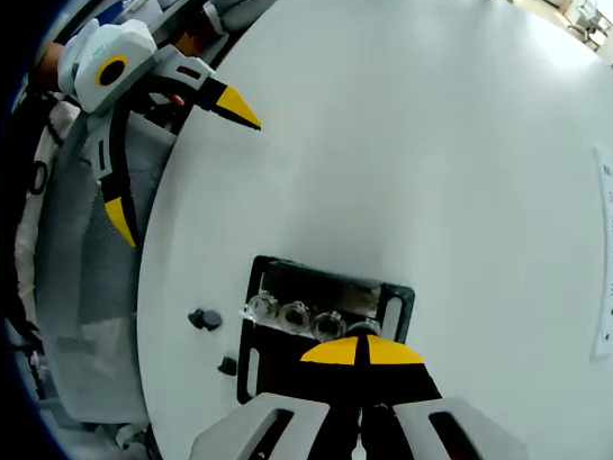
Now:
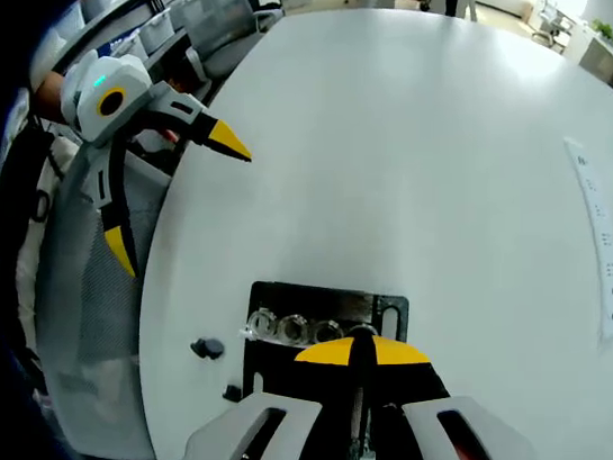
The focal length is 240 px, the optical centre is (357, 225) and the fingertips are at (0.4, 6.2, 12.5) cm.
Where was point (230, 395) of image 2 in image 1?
[226, 368]
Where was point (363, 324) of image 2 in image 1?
[367, 320]
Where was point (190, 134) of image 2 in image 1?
[197, 99]
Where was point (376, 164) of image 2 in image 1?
[394, 145]
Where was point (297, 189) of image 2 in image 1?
[307, 163]
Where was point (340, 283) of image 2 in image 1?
[345, 268]
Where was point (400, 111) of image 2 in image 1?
[426, 89]
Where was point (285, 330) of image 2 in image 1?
[285, 316]
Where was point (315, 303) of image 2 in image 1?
[318, 291]
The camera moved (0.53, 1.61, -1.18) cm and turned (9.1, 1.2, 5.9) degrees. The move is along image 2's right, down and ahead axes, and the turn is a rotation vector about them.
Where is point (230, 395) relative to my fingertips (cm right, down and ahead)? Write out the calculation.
Match in image 1: (226, 368)
Lens distortion: too large to triangulate
Depth by eye ≈ 15.4 cm
Right of the camera ≈ -11.6 cm
Down from the camera ≈ 15.5 cm
From the fingertips = (right, down, depth) - fingertips = (-11.6, 15.5, 15.4) - (0.4, 6.2, 12.5) = (-12.0, 9.3, 2.9) cm
Between the fingers? no
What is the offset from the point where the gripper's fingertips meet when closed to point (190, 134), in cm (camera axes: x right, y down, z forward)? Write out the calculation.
Match in image 1: (197, 99)
Lens distortion: too large to triangulate
Depth by eye ≈ 16.9 cm
Right of the camera ≈ -15.3 cm
Down from the camera ≈ -8.4 cm
From the fingertips = (right, down, depth) - fingertips = (-15.3, -8.4, 16.9) - (0.4, 6.2, 12.5) = (-15.7, -14.6, 4.4) cm
Between the fingers? no
